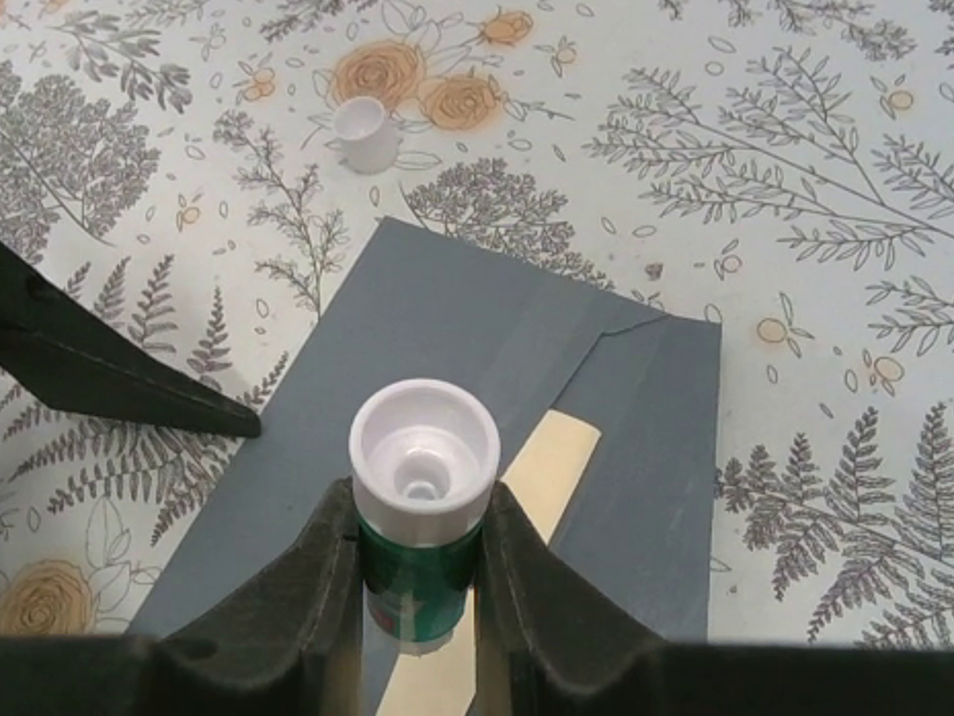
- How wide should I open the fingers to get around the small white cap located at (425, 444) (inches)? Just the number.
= 0.7
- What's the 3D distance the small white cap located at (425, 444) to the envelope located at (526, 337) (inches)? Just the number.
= 6.3
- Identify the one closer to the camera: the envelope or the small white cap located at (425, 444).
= small white cap
